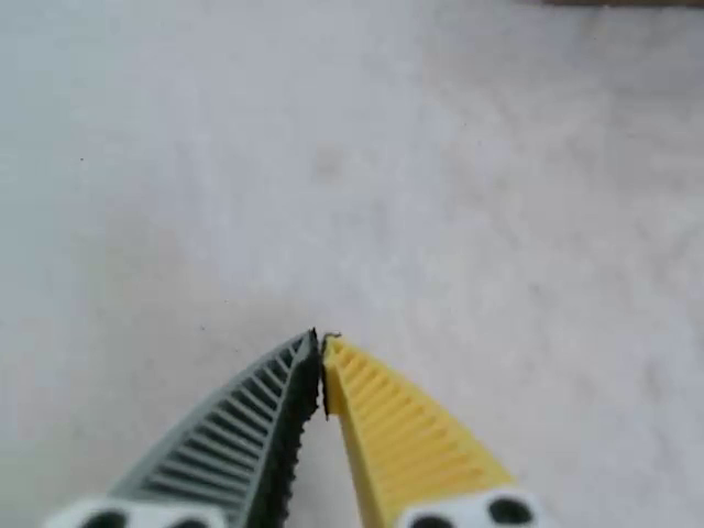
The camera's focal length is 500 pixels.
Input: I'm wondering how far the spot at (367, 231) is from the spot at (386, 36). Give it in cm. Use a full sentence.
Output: The spot at (367, 231) lies at a distance from the spot at (386, 36) of about 7.8 centimetres.
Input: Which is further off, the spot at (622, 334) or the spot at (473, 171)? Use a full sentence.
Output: In terms of distance to the camera, between the spot at (622, 334) and the spot at (473, 171) the larger belongs to the spot at (473, 171).
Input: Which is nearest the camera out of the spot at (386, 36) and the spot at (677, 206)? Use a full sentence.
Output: In the depth comparison of the spot at (386, 36) and the spot at (677, 206), the closer one is the spot at (677, 206).
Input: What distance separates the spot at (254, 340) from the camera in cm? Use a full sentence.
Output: The spot at (254, 340) sits 17.0 centimetres from the camera.
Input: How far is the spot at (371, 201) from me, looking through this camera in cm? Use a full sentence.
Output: In this image, the depth of the spot at (371, 201) is roughly 17.3 centimetres.
